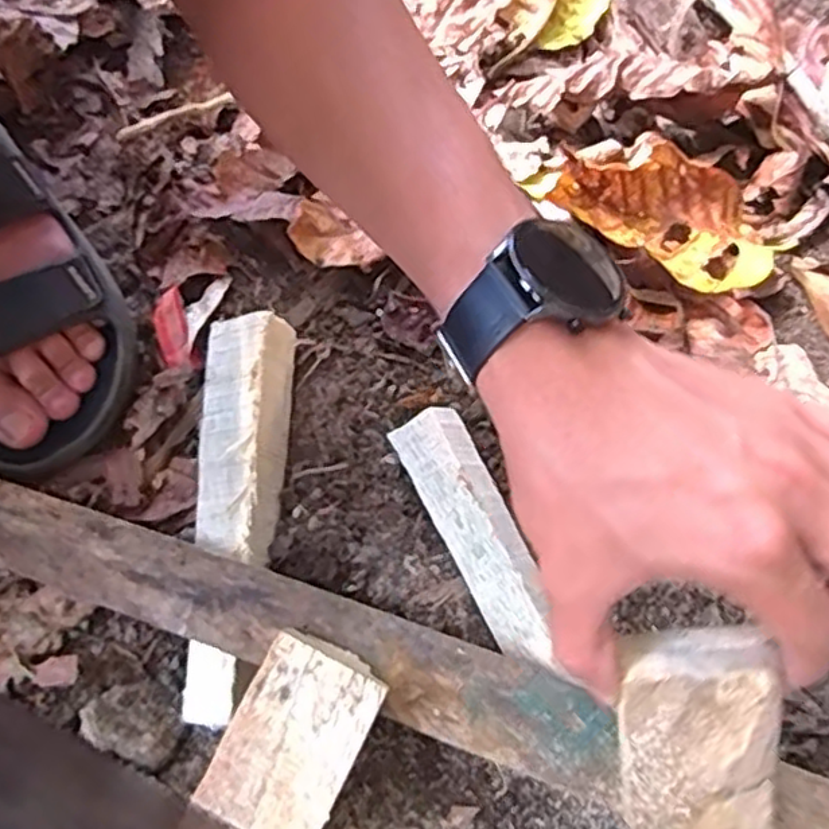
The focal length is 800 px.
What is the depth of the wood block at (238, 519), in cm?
41.8
